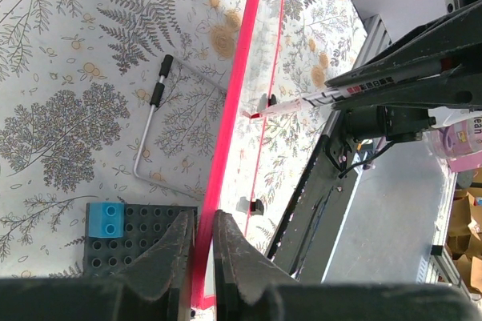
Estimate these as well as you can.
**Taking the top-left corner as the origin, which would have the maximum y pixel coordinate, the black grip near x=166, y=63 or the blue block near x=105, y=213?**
the blue block

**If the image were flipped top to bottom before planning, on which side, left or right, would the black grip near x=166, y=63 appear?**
left

